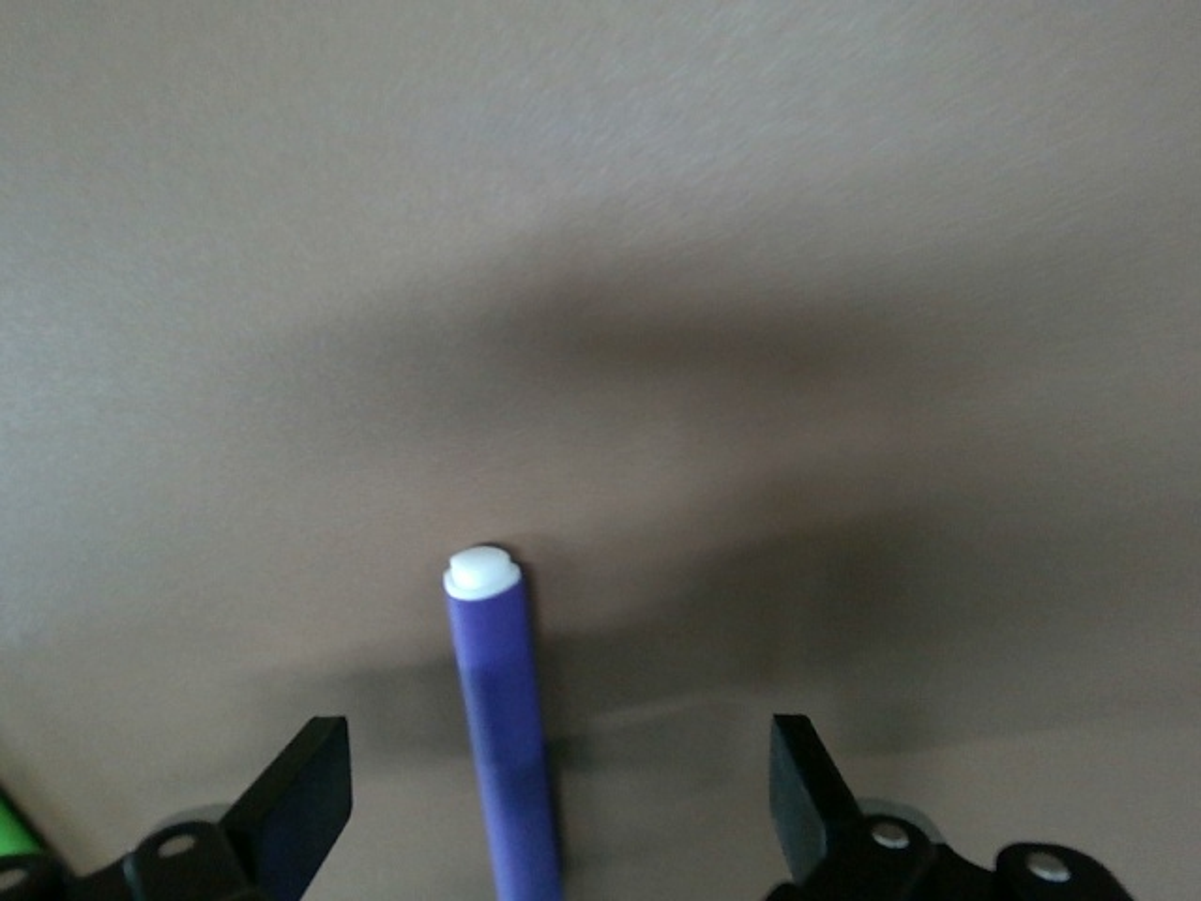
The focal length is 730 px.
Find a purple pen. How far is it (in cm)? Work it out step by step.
Pixel: (485, 590)
Edges: (469, 731), (540, 719)
Size in pixels = sqrt((540 - 469)**2 + (731 - 719)**2) = 72 px
Real size ~ 1.5 cm
Depth = focal length * real size / size in pixels = 730 * 1.5 / 72 = 15.2 cm
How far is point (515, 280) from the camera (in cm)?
12.8
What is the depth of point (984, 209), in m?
0.115
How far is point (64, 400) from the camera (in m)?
0.146
